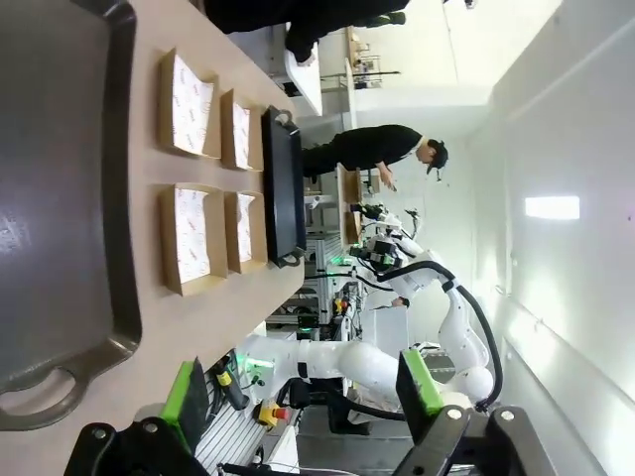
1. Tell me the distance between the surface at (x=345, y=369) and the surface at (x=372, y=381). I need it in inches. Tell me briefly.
The surface at (x=345, y=369) and the surface at (x=372, y=381) sit about 3.4 inches from each other.
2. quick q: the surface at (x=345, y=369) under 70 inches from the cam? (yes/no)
yes
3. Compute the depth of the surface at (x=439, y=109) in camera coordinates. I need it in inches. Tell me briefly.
In this image, the depth of the surface at (x=439, y=109) is roughly 159.2 inches.
